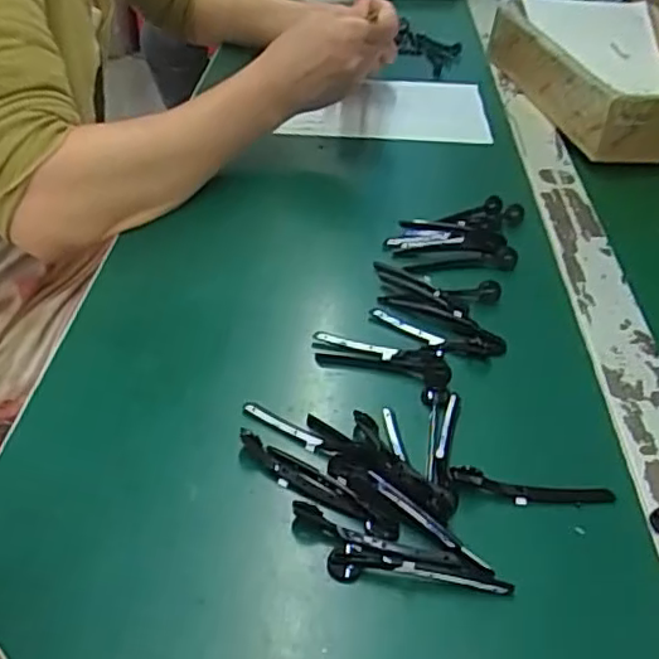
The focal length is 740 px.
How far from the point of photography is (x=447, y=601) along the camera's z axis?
0.296 metres

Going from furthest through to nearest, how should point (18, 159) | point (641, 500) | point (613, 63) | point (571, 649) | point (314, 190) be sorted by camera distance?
point (613, 63) > point (314, 190) > point (18, 159) > point (641, 500) > point (571, 649)

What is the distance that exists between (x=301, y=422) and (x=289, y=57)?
1.044 feet

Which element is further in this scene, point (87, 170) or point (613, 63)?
point (613, 63)

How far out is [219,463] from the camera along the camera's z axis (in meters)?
0.356

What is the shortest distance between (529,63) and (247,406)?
0.504 meters

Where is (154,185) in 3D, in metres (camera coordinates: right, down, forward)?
(-0.119, -0.097, 0.500)

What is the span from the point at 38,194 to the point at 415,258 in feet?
0.809

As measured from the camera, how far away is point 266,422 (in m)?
0.364

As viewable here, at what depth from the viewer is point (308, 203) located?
56.4 cm

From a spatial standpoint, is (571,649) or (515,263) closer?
(571,649)

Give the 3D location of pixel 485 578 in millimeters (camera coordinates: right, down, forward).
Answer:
(63, 101, 298)

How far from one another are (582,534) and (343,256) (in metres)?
0.245

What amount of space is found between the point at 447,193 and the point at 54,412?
34.6cm

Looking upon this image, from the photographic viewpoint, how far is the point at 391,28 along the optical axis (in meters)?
0.558

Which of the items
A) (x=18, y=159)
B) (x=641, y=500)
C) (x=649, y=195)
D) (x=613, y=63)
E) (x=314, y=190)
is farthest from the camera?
(x=613, y=63)

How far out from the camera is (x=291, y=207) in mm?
555

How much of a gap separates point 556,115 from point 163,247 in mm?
375

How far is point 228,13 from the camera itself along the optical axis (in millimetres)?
795

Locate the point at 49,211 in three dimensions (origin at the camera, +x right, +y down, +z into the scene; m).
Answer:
(-0.181, -0.076, 0.473)

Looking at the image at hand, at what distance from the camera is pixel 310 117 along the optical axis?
2.124 feet

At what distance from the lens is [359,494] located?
1.067 feet

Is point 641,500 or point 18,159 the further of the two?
point 18,159
